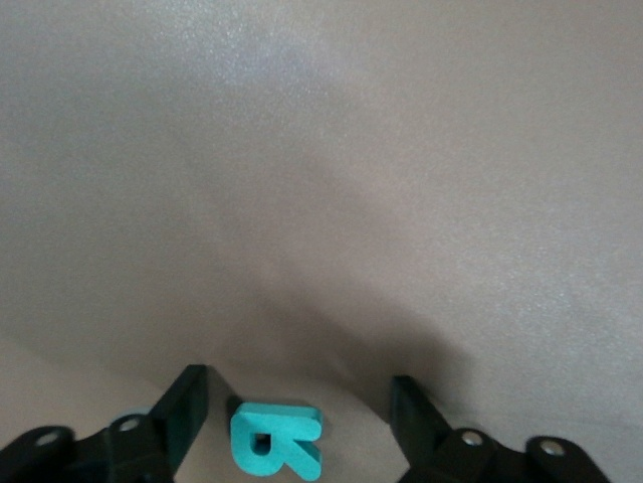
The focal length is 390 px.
Query: Can you tell me the distance from the gripper's fingers to the teal letter seen at (271, 435)?
Result: The distance from the fingertips to the teal letter seen at (271, 435) is 2.4 cm.
